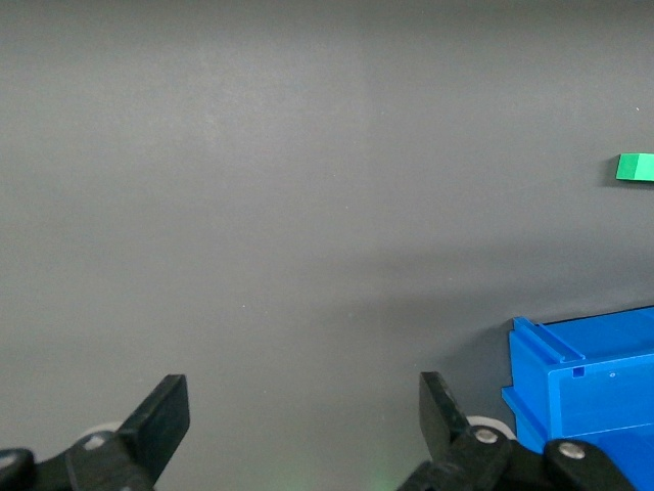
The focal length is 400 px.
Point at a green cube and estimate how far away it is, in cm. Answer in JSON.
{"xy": [635, 166], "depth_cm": 53.4}
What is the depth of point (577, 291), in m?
0.594
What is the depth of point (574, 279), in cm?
59.1
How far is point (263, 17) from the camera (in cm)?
51.3
